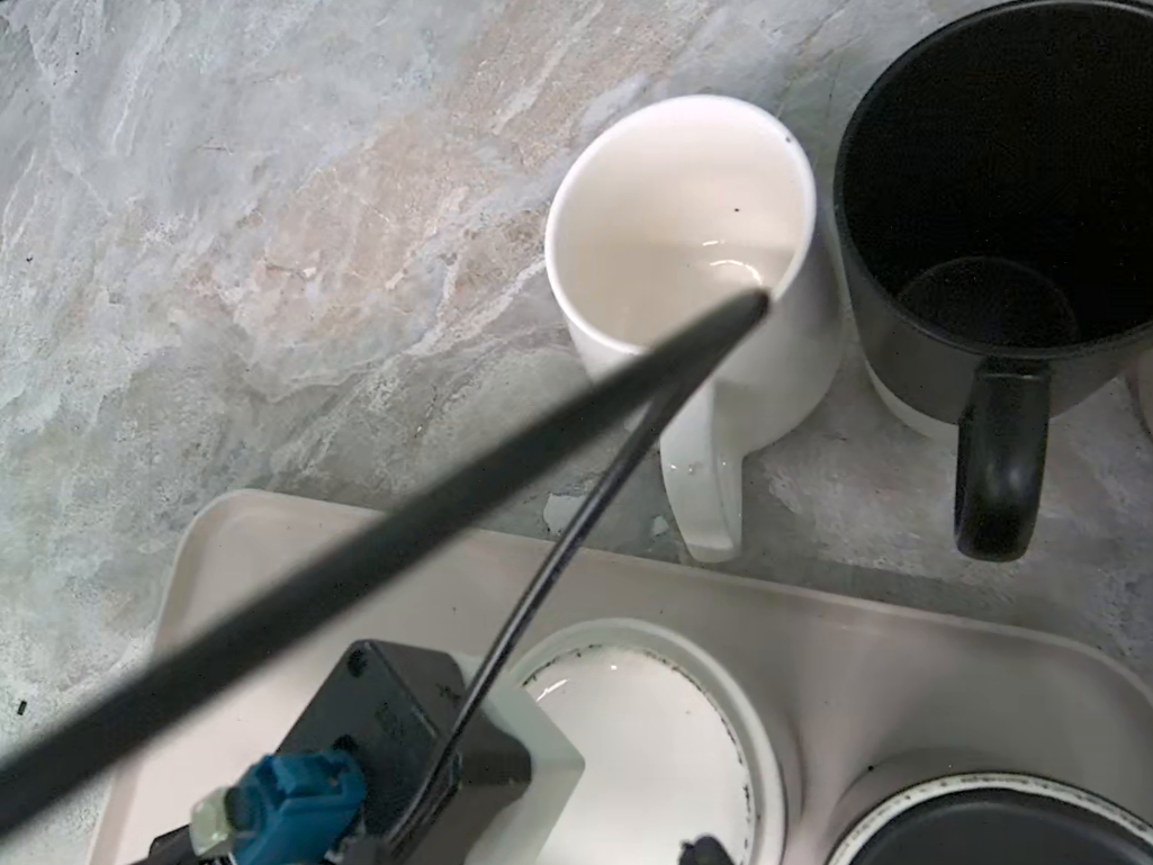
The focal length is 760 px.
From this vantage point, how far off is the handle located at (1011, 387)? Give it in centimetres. 17.4 centimetres.
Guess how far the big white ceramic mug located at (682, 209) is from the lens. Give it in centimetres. 26.1 centimetres.
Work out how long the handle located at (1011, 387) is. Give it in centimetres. 4.6 centimetres.
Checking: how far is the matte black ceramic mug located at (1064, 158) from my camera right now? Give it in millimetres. 218 millimetres.
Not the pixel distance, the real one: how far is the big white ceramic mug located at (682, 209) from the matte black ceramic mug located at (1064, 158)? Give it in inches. 4.3 inches.
